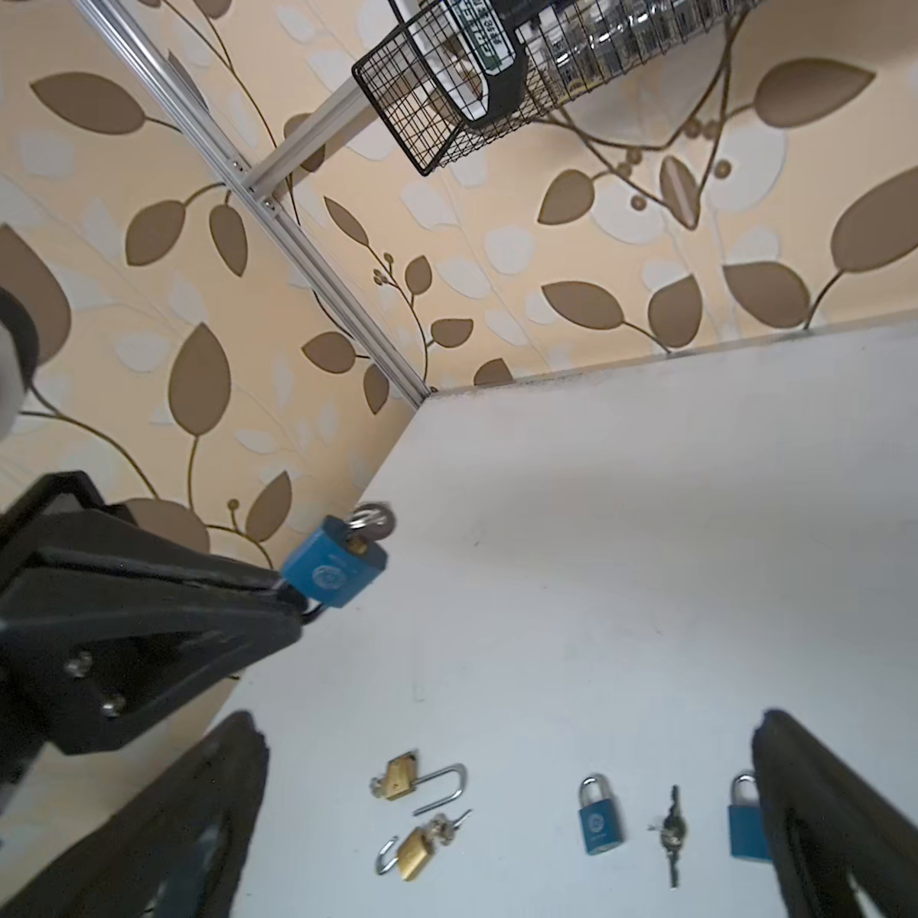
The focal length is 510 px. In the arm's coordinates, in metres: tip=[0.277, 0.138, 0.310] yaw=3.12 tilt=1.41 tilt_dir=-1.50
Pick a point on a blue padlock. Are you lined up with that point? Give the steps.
Blue padlock: at (334, 562)
Where the gripper would land if lowered vertically: below the image
Offset right in the image ≈ -0.061 m
Offset up in the image ≈ 0.066 m
Image right, in the arm's axes = (cos(yaw), sin(yaw)) = (cos(3.12), sin(3.12)) = (-1.000, 0.022)
Image up, in the arm's axes = (-sin(yaw), cos(yaw)) = (-0.022, -1.000)
Move = offset right · image right + offset up · image up = -0.061 · (-1.000, 0.022) + 0.066 · (-0.022, -1.000) = (0.060, -0.067) m
Goal = tip + move = (0.277, 0.138) + (0.060, -0.067) = (0.337, 0.071) m
Length of the move = √(0.060² + (-0.067)²) = 0.090 m
Lined up (within 0.02 m)? 0.090 ≥ 0.02, so no
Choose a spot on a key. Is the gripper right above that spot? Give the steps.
Key: at (671, 836)
Where the gripper would land if lowered vertically: below the image
Offset right in the image ≈ -0.054 m
Offset up in the image ≈ 0.074 m
Image right, in the arm's axes = (cos(yaw), sin(yaw)) = (cos(3.12), sin(3.12)) = (-1.000, 0.022)
Image up, in the arm's axes = (-sin(yaw), cos(yaw)) = (-0.022, -1.000)
Move = offset right · image right + offset up · image up = -0.054 · (-1.000, 0.022) + 0.074 · (-0.022, -1.000) = (0.052, -0.075) m
Goal = tip + move = (0.277, 0.138) + (0.052, -0.075) = (0.329, 0.063) m
Length of the move = √(0.052² + (-0.075)²) = 0.091 m
Lined up (within 0.02 m)? 0.091 ≥ 0.02, so no
